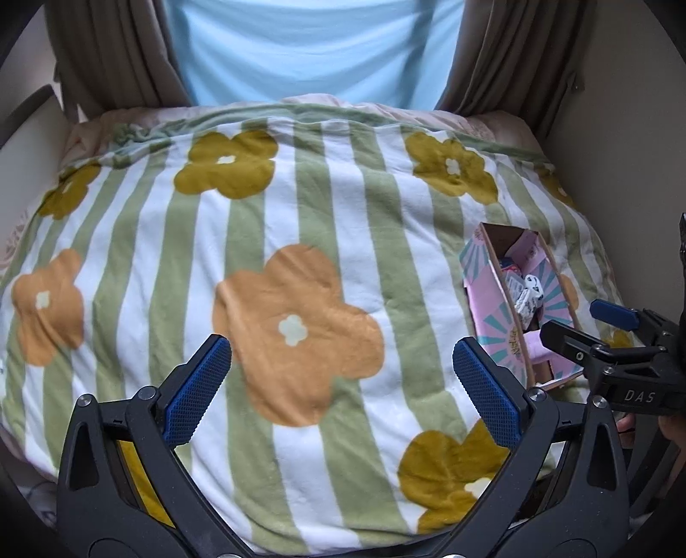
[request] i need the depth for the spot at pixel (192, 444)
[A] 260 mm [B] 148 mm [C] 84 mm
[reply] [A] 260 mm
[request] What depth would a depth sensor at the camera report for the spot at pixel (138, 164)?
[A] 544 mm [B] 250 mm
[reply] [A] 544 mm
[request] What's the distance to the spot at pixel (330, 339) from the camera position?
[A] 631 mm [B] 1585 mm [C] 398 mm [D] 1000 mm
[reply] [C] 398 mm
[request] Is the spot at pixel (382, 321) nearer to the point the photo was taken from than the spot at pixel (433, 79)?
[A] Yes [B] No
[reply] [A] Yes
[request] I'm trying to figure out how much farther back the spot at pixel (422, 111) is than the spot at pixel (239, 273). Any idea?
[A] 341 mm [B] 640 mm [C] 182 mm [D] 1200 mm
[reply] [A] 341 mm
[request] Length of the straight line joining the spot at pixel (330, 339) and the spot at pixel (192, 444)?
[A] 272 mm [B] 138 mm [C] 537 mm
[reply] [A] 272 mm
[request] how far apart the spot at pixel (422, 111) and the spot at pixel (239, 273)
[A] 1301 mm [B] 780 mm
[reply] [B] 780 mm
